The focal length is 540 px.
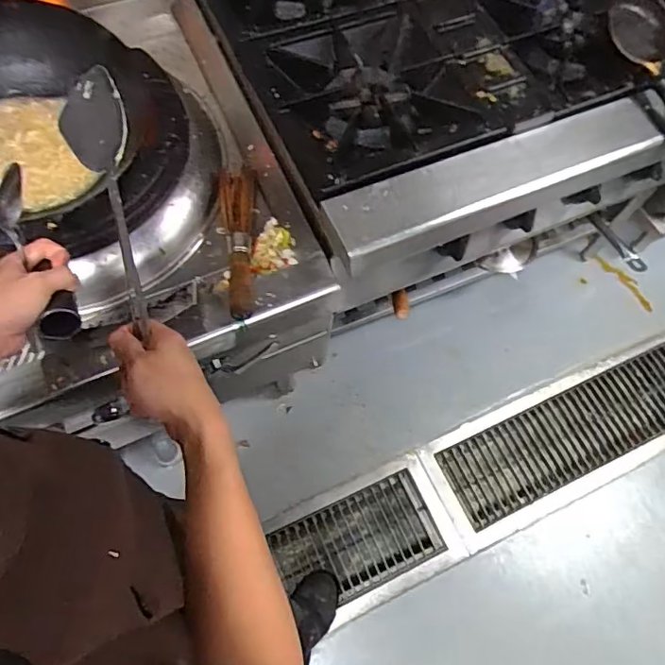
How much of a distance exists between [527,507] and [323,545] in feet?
1.802

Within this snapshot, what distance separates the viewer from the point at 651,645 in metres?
1.278

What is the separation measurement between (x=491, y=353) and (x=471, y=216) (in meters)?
0.984

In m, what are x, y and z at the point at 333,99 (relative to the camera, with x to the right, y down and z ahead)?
(0.002, -0.361, 0.834)

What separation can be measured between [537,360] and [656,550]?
1.902ft

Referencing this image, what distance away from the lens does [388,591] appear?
1.316 meters

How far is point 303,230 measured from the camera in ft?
2.621

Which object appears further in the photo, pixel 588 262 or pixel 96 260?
pixel 588 262

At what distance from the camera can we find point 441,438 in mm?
1494

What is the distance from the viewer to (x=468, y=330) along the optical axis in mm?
1688

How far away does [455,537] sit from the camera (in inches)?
54.21

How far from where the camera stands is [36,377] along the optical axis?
72.3cm

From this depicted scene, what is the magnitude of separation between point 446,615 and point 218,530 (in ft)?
3.579

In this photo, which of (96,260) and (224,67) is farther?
(224,67)

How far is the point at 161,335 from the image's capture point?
18.56 inches

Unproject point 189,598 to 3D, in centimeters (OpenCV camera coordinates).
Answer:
(-9.8, 18.2, 36.9)

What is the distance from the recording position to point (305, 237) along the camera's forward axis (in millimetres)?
797

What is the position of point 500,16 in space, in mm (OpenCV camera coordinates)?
(293, -551, 938)

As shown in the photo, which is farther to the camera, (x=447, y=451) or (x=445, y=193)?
(x=447, y=451)

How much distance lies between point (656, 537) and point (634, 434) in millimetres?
283

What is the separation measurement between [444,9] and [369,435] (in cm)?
101.0

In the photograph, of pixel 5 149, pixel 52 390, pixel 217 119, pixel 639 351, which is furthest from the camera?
pixel 639 351

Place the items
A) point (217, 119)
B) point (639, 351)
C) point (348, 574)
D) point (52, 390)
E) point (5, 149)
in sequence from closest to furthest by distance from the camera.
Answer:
point (52, 390), point (5, 149), point (217, 119), point (348, 574), point (639, 351)
